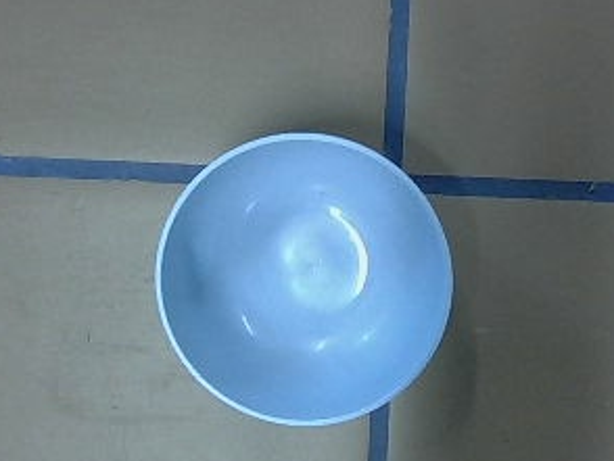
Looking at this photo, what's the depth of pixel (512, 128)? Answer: approximately 48.2 cm
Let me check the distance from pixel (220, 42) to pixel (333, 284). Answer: approximately 13.4 cm
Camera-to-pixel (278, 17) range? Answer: approximately 48.6 cm
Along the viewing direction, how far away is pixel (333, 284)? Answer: approximately 49.7 cm
